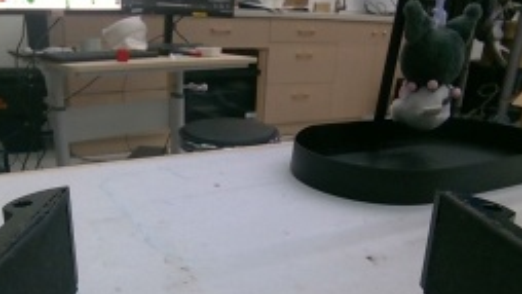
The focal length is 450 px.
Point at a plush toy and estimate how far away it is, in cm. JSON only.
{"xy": [436, 42], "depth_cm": 43.8}
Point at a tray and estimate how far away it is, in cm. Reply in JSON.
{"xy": [455, 151], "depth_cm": 51.8}
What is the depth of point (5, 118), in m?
2.227
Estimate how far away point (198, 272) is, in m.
0.259
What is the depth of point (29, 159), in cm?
243.7
